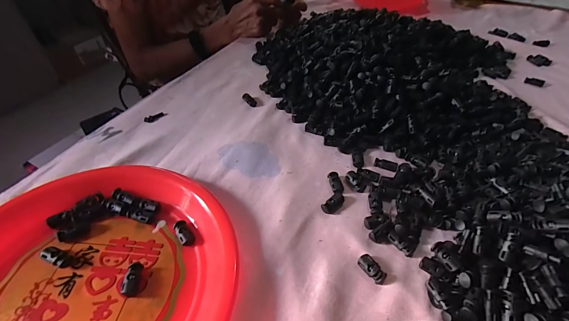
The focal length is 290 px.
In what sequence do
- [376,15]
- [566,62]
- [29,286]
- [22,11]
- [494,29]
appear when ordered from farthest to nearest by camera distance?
[22,11], [494,29], [566,62], [376,15], [29,286]

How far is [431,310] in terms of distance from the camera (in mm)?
254

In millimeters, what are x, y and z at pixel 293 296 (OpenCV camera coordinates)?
(8, 119, 258)

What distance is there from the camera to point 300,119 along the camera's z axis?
0.424m

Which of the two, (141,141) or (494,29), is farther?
(494,29)

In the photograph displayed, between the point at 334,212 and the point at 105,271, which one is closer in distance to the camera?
the point at 105,271

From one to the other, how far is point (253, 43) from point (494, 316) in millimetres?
559

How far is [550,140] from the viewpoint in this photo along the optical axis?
38.4 cm

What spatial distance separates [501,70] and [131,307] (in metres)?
0.636

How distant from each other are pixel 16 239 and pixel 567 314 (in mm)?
485

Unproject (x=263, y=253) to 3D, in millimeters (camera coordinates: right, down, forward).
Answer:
(-21, 90, 283)

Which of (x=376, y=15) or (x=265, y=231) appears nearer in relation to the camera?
(x=265, y=231)

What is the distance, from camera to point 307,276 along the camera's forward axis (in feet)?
0.894

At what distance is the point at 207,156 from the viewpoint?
38.0 centimetres

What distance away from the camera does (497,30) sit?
1.991 feet

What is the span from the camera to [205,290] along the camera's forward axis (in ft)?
0.856

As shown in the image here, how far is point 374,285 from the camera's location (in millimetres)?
270

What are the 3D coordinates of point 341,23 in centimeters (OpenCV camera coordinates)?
(9.5, -22.6, 48.7)

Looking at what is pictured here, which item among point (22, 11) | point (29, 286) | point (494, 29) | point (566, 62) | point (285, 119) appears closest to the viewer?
point (29, 286)

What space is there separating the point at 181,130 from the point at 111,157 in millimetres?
94

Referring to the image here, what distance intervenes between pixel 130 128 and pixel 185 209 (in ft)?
0.588

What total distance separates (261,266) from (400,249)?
0.137 meters

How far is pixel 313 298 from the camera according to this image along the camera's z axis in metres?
0.256
